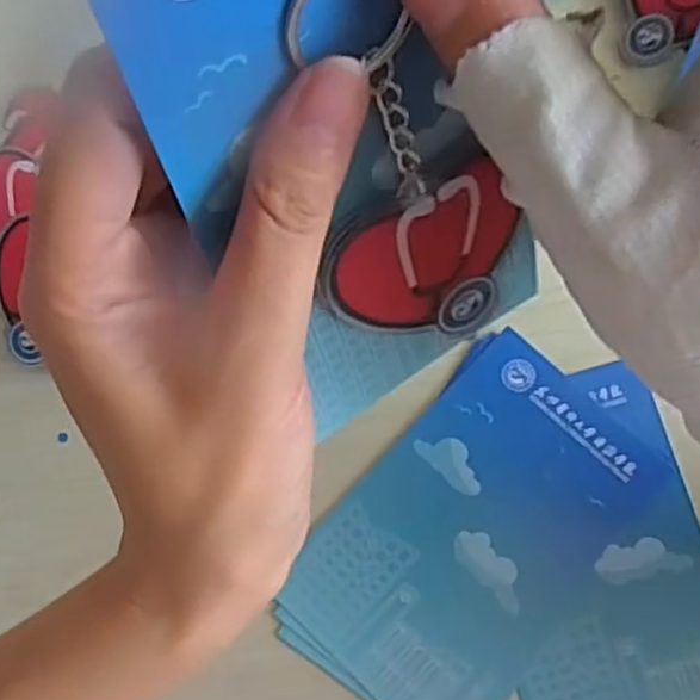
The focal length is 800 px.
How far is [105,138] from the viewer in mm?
140

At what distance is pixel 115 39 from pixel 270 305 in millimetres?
51

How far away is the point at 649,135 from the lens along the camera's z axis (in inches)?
5.57

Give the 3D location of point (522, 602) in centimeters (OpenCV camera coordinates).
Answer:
(6.2, 9.1, 28.8)

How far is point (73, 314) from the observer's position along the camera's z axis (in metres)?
0.151

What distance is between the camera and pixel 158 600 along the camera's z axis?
17.3 cm

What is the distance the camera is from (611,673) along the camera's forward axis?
284 mm

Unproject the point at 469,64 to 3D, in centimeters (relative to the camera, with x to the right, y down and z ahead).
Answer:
(1.9, -4.5, 13.6)

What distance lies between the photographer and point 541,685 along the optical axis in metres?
0.282

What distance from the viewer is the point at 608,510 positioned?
11.62 inches

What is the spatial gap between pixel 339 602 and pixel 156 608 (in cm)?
12.6

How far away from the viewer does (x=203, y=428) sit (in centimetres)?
15.3

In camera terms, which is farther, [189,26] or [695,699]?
[695,699]

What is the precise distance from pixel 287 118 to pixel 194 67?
19mm

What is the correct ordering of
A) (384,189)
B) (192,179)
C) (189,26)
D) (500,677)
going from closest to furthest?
(189,26) → (192,179) → (384,189) → (500,677)

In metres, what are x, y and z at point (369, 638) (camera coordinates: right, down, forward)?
(0.007, 0.105, 0.285)

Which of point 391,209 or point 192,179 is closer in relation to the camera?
point 192,179

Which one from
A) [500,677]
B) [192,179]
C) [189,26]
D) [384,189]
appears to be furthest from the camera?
[500,677]

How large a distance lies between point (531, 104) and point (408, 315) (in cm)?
7.3

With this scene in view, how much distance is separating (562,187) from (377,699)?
206mm

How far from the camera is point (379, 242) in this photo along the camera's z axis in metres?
0.181

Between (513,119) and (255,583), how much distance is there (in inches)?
4.19

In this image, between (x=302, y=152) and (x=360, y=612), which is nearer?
(x=302, y=152)
